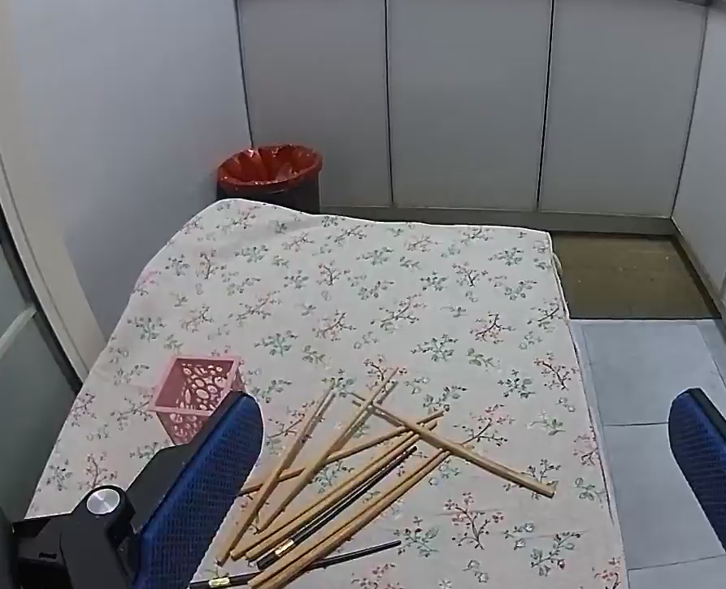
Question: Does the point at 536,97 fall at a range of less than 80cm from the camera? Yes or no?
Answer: no

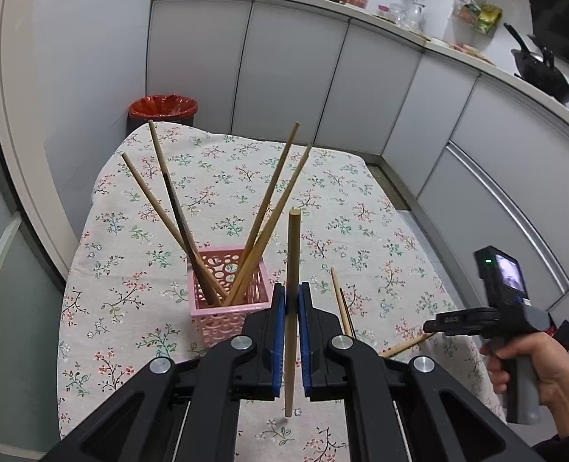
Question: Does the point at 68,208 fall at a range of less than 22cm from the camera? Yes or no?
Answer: no

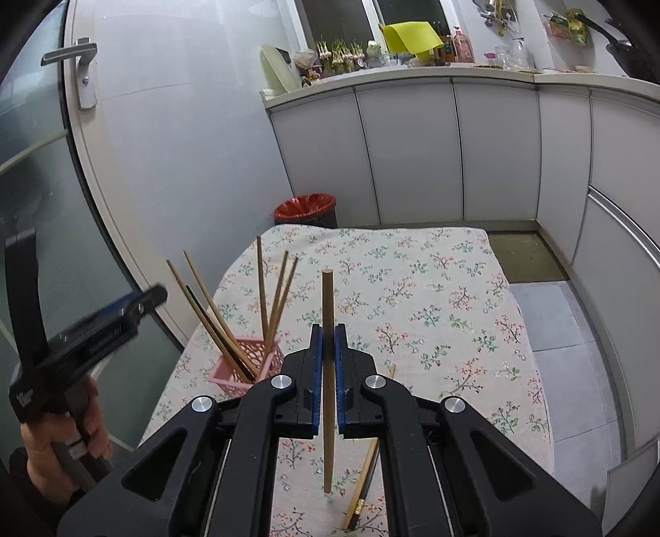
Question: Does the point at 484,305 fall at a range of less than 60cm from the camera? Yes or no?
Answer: yes

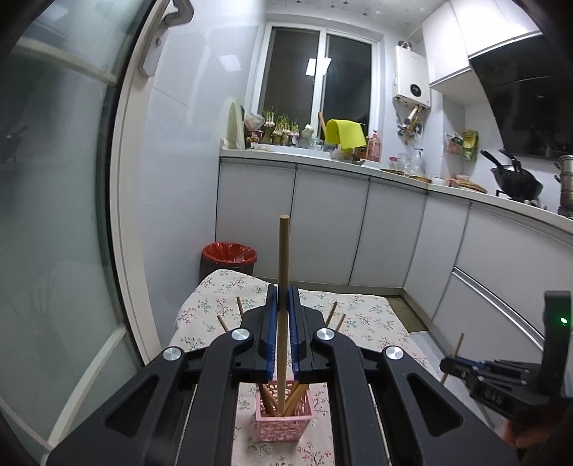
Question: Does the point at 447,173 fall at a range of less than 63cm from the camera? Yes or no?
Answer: no

